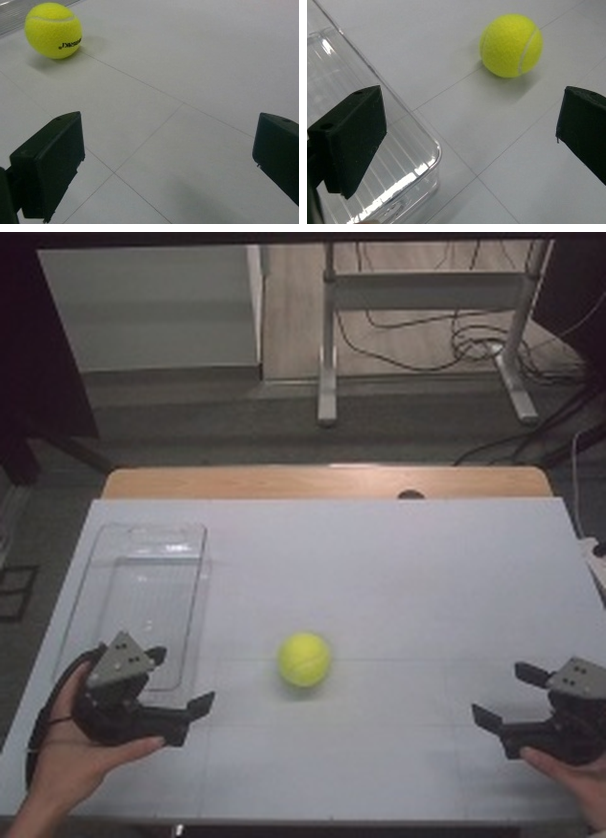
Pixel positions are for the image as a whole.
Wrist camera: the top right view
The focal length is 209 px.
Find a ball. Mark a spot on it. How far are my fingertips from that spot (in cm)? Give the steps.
Where the fingertips would meet: pixel (467, 105), depth ~ 10.8 cm
Ball: pixel (512, 44), depth ~ 19.9 cm
Forward = object depth - fingertip depth = 19.9 - 10.8 = 9.1 cm
Right of the fingertips ~ 4.7 cm
Down from the fingertips ~ -6.3 cm
Total distance = sqrt(forward**2 + right**2 + down**2) = sqrt(9.1**2 + 4.7**2 + (-6.3)**2) = 12.0 cm
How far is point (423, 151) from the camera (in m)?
0.19
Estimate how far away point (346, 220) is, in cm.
15.7
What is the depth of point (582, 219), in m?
0.17
